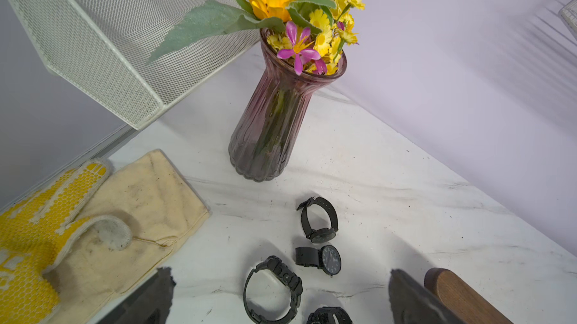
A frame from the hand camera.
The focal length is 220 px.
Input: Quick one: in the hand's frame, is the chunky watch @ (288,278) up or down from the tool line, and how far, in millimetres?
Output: Move 163 millimetres down.
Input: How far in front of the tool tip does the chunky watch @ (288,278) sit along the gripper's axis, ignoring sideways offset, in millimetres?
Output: 120 millimetres more.
